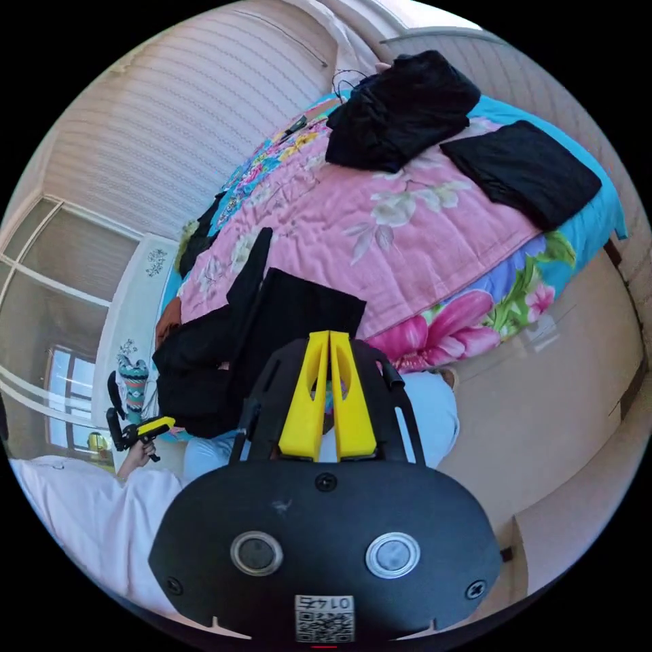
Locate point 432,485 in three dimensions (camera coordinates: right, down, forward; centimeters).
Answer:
(3.1, 4.4, 4.0)

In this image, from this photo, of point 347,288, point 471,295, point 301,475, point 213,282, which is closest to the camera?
point 301,475

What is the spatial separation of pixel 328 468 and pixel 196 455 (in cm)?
68.9

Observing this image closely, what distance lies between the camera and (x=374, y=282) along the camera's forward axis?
9.65 inches

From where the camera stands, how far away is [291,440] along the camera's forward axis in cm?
6.1

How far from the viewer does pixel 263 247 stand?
1.361 feet

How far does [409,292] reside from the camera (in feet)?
0.733

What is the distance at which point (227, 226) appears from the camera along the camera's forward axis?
67.5cm

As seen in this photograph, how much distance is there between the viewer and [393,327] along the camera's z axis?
23.1 centimetres

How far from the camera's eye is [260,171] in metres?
0.730

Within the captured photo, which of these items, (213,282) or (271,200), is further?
(213,282)

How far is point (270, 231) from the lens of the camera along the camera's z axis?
422 millimetres

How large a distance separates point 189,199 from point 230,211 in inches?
46.05

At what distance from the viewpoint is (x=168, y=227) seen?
55.08 inches

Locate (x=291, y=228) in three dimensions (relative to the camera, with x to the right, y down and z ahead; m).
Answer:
(-0.077, -0.227, 0.373)

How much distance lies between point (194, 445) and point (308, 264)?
2.203ft

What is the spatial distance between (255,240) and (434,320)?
0.489 metres

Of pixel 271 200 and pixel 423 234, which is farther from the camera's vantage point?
pixel 271 200

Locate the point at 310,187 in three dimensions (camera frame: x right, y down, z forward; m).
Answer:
(-0.043, -0.364, 0.393)

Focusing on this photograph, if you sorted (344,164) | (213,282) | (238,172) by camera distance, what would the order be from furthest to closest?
(238,172) > (213,282) > (344,164)

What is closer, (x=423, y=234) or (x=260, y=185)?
(x=423, y=234)

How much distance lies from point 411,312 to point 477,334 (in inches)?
3.96

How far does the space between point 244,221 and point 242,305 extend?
38.4cm
